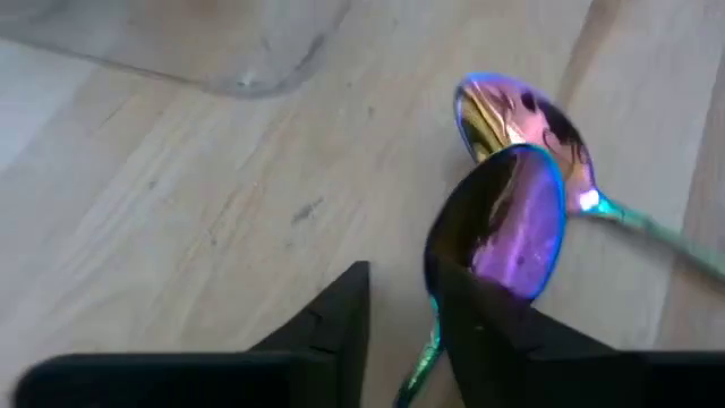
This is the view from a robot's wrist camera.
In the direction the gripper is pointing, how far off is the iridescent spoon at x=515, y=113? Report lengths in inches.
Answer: 0.5 in
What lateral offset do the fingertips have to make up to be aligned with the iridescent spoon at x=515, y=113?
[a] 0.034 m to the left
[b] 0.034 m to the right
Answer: [b]
